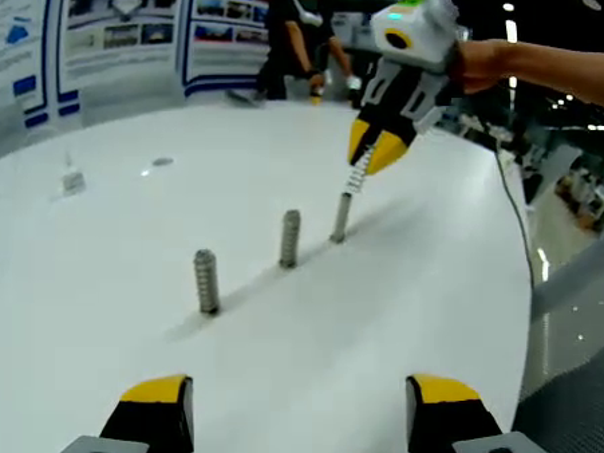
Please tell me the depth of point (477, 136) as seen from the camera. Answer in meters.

Approximately 4.691 meters.

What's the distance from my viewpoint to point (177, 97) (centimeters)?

Approximately 98.2 centimeters.

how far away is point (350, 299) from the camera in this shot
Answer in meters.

Approximately 0.245 meters.

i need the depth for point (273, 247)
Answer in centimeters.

Approximately 29.5 centimeters.

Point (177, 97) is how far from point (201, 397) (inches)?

Approximately 44.6 inches.

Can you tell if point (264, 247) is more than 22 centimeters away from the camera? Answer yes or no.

Yes.

